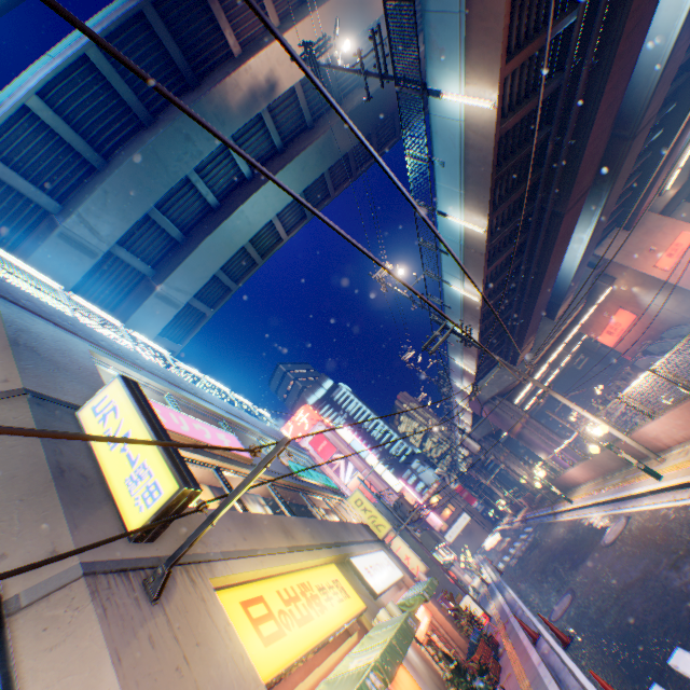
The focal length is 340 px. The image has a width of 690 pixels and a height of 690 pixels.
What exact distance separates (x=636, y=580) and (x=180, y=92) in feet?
84.6

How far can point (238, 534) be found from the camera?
648cm

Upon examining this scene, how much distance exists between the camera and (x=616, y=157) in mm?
17062

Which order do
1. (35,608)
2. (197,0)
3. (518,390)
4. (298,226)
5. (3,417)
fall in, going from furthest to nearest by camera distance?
(518,390) > (298,226) > (197,0) > (3,417) > (35,608)

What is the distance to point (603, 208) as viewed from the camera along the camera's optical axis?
64.5ft

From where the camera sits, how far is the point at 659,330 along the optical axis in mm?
32250

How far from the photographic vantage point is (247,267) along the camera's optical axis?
2595cm

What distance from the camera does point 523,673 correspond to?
991 cm

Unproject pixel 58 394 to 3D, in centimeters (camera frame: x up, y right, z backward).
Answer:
(-80, -465, -561)

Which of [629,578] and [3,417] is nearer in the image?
[3,417]

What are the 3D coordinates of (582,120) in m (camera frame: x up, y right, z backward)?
(7.76, 8.20, -11.91)

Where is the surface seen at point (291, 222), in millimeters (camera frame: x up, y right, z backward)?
(9432, -4114, -26594)

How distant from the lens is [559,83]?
445 inches

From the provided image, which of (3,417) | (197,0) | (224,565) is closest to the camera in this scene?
(3,417)

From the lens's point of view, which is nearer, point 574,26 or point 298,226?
point 574,26

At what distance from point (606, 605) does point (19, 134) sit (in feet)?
87.1

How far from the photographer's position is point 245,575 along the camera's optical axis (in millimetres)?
5750

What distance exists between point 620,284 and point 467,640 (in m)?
32.1

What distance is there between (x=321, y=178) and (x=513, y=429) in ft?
81.5

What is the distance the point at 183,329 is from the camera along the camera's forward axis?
82.3 feet

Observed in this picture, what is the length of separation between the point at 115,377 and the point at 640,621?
37.8ft

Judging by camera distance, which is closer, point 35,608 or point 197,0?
point 35,608

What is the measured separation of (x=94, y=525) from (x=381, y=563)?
39.8 feet
